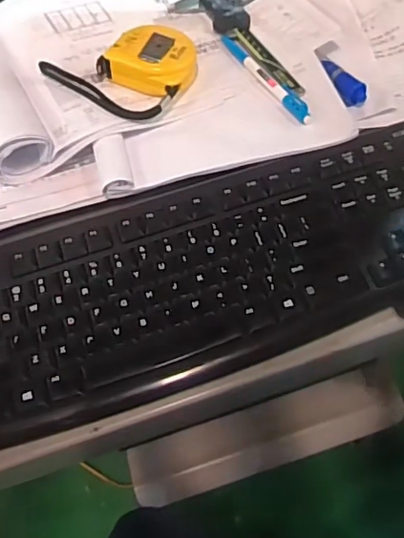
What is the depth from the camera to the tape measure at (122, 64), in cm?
45.9
